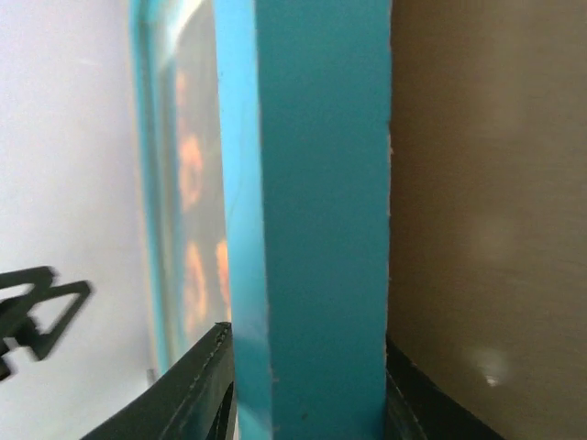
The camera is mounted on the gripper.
depth of the spot at pixel <544, 280>
Measure in centimetres. 6.4 cm
Tell me the distance between the spot at pixel <541, 249> and the spot at pixel <37, 84>. Measure in centimetres. 69.8 cm
Compute the depth of the spot at pixel <37, 84> in camera coordinates. Measure in centimetres. 55.6 cm
how far away is the spot at pixel <365, 375> from the spot at pixel <481, 404>
Measure in centimetres. 3.0 cm
If you stretched a string from the spot at pixel <278, 91> straight to the spot at pixel <490, 299>, how long would it be? Measure in centimetres. 5.9 cm
What distance separates the spot at pixel <278, 91> from the camera? Measure in centimetres. 5.9 cm
How far does the camera sit from the spot at pixel <490, 299>? Measure in centimetres. 7.3 cm
